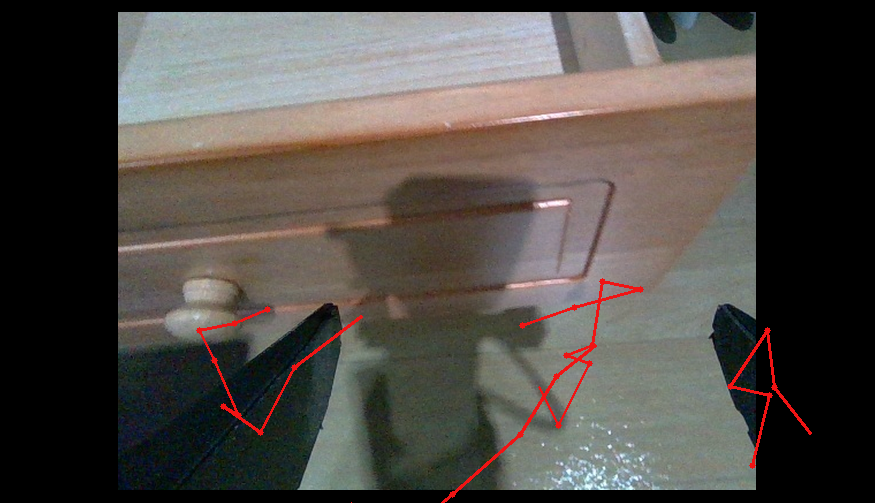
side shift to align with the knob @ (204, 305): left: 10.9 centimeters
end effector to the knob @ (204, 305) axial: 4.9 centimeters
